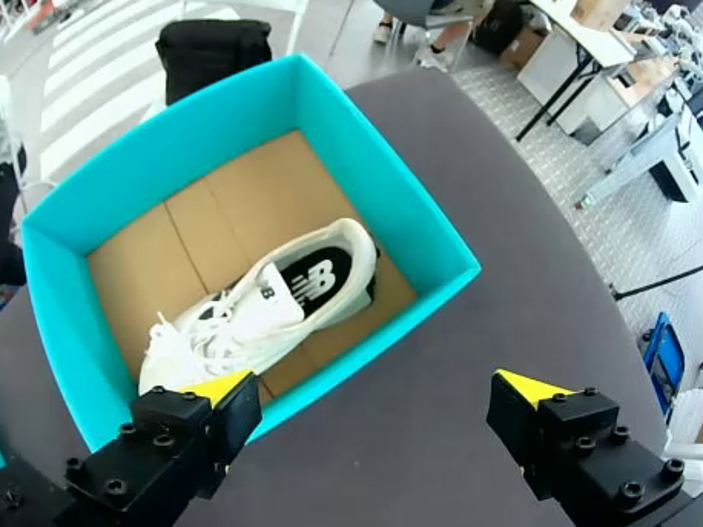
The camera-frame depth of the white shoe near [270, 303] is 10.0 in.
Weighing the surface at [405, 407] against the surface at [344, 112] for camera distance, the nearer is the surface at [344, 112].
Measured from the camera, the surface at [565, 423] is 2.3 in away.
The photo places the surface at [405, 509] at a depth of 12.3 in.
